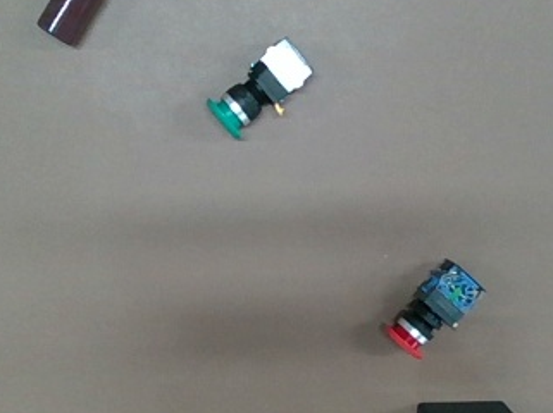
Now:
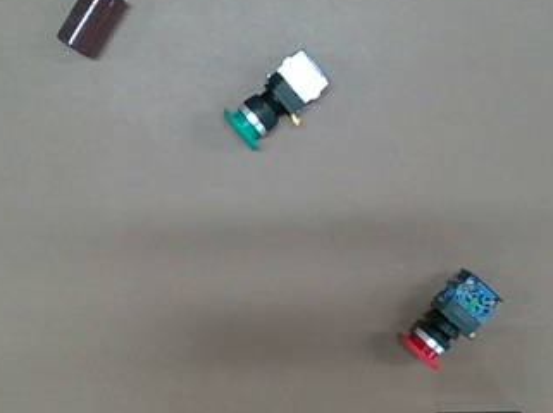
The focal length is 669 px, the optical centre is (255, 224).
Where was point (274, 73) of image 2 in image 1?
[258, 62]
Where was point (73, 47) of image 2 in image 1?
[53, 34]
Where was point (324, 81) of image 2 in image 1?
[308, 70]
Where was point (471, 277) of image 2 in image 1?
[454, 268]
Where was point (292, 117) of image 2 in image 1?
[275, 107]
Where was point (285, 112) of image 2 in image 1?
[268, 102]
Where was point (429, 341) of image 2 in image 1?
[413, 331]
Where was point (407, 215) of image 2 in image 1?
[391, 206]
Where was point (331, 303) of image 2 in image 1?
[315, 294]
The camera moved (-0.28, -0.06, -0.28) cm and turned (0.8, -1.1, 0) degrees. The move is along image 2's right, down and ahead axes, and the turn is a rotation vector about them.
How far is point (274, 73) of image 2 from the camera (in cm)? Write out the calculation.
Match in image 1: (258, 62)
Lens distortion: small
With the camera's turn undone = (258, 62) rotated by (-0.8, 1.1, 0) degrees = (271, 72)
Shift in x = 271 − 274 = -3 px, too small to triangulate
Estimated depth ≈ 49.6 cm
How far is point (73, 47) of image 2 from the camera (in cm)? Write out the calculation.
Match in image 1: (53, 34)
Lens distortion: small
With the camera's turn undone = (53, 34) rotated by (-0.8, 1.1, 0) degrees = (68, 45)
Shift in x = 68 − 73 = -5 px, too small to triangulate
Estimated depth ≈ 49.4 cm
